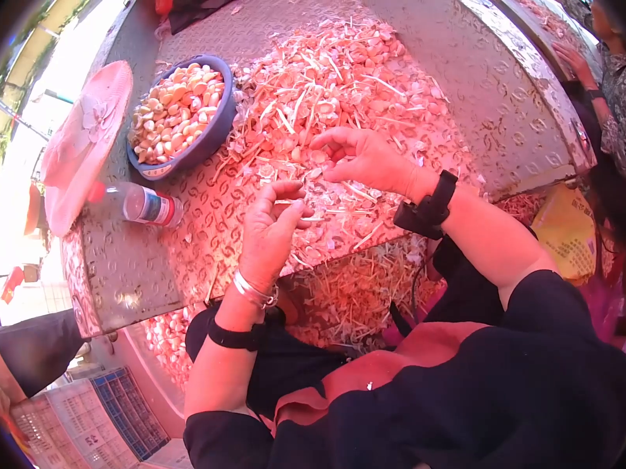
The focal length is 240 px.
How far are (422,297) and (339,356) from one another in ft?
1.229

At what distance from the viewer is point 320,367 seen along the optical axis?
406 mm

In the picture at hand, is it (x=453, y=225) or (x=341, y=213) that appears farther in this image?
(x=341, y=213)

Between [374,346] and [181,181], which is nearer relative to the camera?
[181,181]

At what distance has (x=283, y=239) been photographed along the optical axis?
24.8 cm

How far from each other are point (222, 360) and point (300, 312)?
0.529 m

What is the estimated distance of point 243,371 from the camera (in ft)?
0.813

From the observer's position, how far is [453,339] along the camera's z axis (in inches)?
8.86

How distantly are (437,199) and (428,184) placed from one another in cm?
1.9

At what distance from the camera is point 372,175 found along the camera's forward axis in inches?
10.27

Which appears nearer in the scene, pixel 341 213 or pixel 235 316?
pixel 235 316

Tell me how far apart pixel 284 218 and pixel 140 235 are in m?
0.339

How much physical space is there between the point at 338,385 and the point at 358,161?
28.8 cm

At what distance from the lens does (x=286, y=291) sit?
74.9cm

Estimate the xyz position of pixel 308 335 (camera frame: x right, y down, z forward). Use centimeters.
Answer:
(-1.5, 33.3, 74.5)

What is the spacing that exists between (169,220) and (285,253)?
31.2 centimetres

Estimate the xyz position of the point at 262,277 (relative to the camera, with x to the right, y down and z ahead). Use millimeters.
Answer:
(-53, 45, 245)

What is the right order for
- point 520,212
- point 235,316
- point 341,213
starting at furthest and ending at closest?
1. point 520,212
2. point 341,213
3. point 235,316

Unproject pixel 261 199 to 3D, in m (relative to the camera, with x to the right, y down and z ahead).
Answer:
(-0.058, -0.039, 0.264)

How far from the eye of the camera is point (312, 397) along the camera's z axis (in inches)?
10.90

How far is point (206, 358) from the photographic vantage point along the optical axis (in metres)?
0.232

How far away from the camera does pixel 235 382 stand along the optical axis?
0.769 feet

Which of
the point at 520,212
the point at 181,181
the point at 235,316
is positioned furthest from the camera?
the point at 520,212
